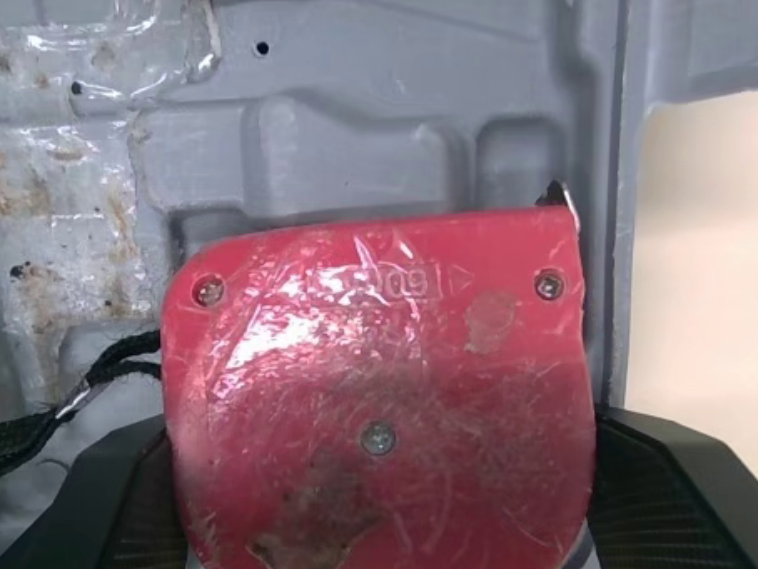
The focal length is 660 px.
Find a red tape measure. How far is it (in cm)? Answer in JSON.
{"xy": [373, 459], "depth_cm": 8.6}
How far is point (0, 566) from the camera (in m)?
0.063
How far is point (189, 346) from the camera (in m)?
0.086
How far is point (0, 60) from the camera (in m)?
0.105
